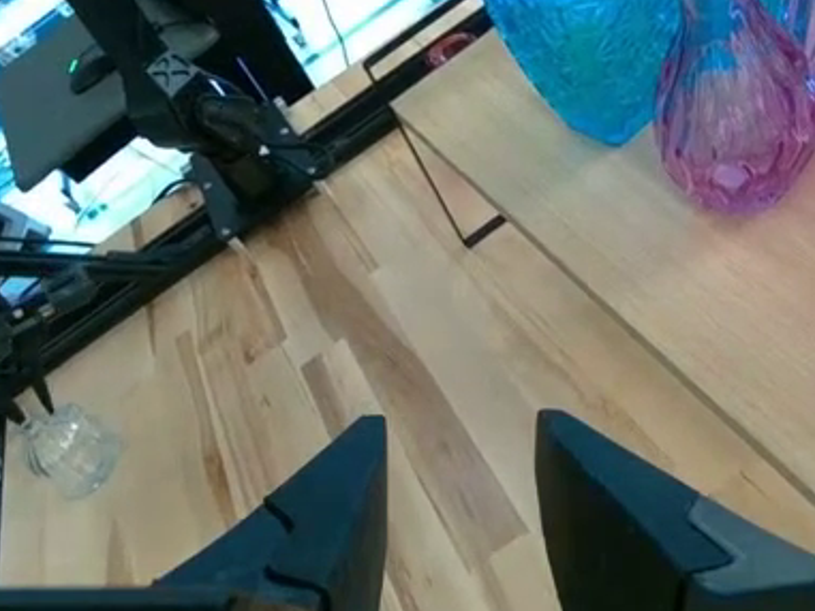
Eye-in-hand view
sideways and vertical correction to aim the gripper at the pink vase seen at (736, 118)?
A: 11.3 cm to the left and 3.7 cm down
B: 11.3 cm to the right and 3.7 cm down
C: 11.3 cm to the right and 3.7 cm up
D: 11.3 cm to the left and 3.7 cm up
C

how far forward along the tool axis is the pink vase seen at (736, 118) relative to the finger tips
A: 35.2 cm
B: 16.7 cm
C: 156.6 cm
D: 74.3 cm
B

